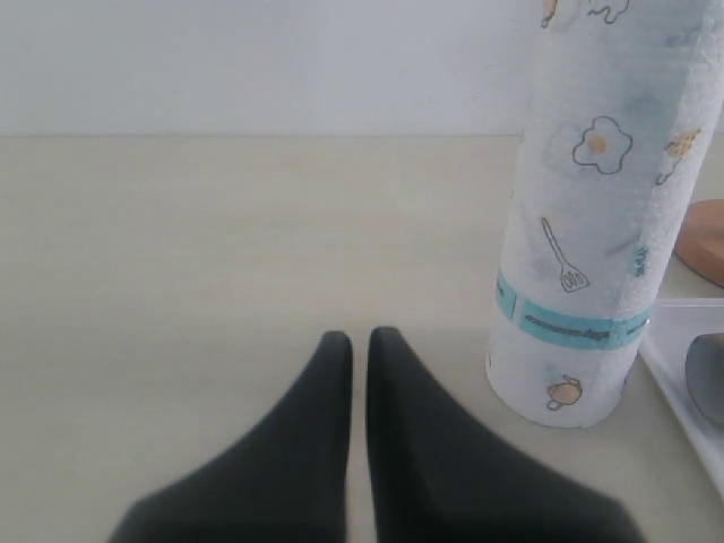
Looking at the spot at pixel (397, 519) and the spot at pixel (674, 462), the camera sits closer to the spot at pixel (397, 519).
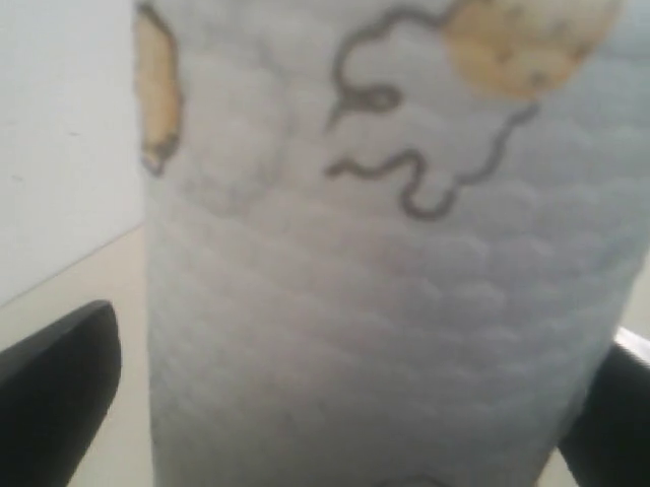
Looking at the spot at pixel (73, 381) and the spot at pixel (76, 262), the camera sits closer to the spot at pixel (73, 381).
